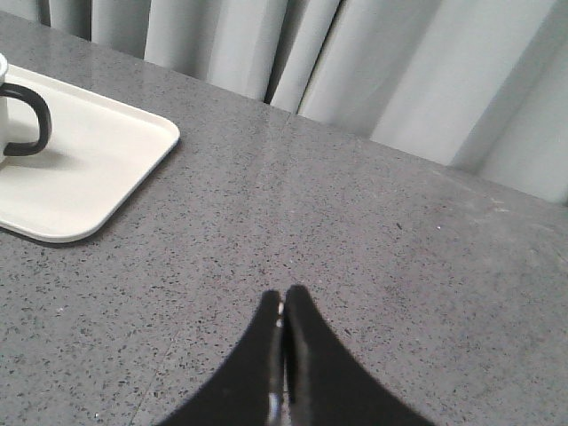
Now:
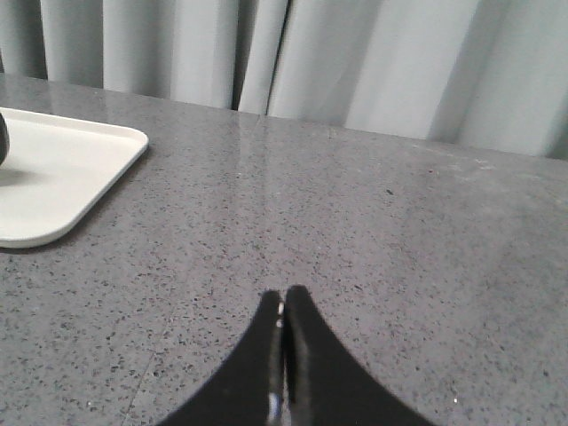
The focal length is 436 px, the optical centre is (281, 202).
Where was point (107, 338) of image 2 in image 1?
[119, 351]
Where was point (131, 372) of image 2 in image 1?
[135, 389]
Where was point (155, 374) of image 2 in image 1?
[155, 394]
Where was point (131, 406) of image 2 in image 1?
[132, 423]
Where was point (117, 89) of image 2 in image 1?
[157, 62]
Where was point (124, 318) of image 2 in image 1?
[135, 332]
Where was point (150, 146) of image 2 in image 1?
[180, 140]
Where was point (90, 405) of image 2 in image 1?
[98, 416]
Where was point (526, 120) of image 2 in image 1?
[552, 166]
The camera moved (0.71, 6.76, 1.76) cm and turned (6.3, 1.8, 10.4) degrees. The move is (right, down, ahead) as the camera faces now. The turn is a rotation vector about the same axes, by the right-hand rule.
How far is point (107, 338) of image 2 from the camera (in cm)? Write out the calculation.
Match in image 1: (119, 351)
Lens distortion: small
With the camera's turn undone = (119, 351) rotated by (-6.3, -1.8, -10.4) degrees = (131, 439)
Disparity in y = 439 - 338 = 101 px
Pixels from centre = 439 - 202 = 237 px
Depth = (focal length · move down - pixels from centre · move ahead) / disparity = (436 · 6.76 - 237 · 1.76) / 101 = (2947.36 - 417.12) / 101 = 2530.24 / 101 = 25.1 cm
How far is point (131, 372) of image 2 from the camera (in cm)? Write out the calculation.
Match in image 1: (135, 389)
Lens distortion: small
With the camera's turn undone = (135, 389) rotated by (-6.3, -1.8, -10.4) degrees = (154, 478)
Disparity in y = 478 - 372 = 106 px
Pixels from centre = 478 - 202 = 276 px
Depth = (focal length · move down - pixels from centre · move ahead) / disparity = (436 · 6.76 - 276 · 1.76) / 106 = (2947.36 - 485.76) / 106 = 2461.6 / 106 = 23.2 cm
